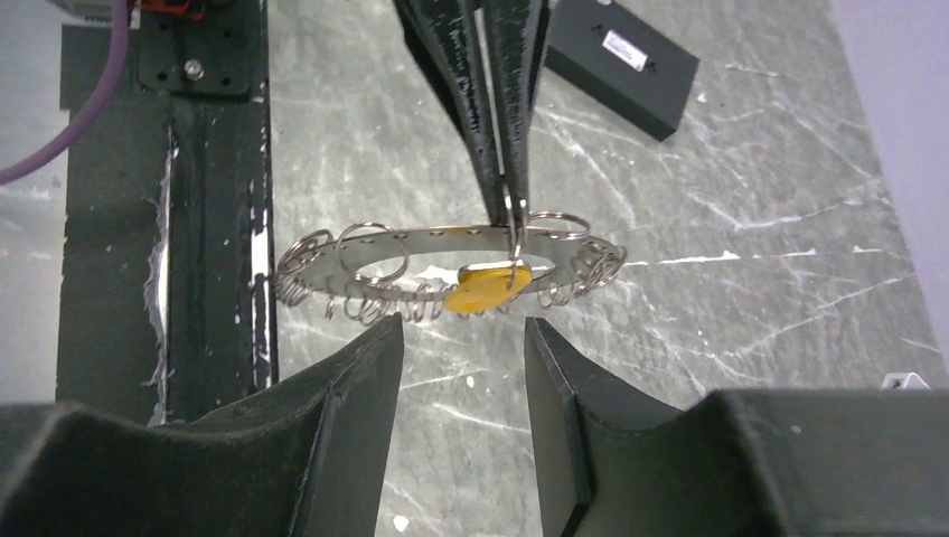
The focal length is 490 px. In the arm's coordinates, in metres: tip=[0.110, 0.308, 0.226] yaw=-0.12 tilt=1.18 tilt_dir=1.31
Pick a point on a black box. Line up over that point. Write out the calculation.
Black box: pixel (611, 55)
Where the gripper would land: (381, 373)
Offset right in the picture ≈ 0.195 m
Offset up in the picture ≈ 0.301 m
Picture right, in the arm's axes = (cos(yaw), sin(yaw)) = (cos(-0.12), sin(-0.12)) = (0.993, -0.120)
Picture up, in the arm's axes = (-sin(yaw), cos(yaw)) = (0.120, 0.993)
Move = offset right * picture right + offset up * picture up = 0.195 * (0.993, -0.120) + 0.301 * (0.120, 0.993) = (0.230, 0.275) m
Target = tip + move = (0.110, 0.308) + (0.230, 0.275) = (0.340, 0.583) m
Distance to move = sqrt(0.230^2 + 0.275^2) = 0.359 m
Lined up before moving (within 0.02 m)? 0.359 >= 0.02, so no
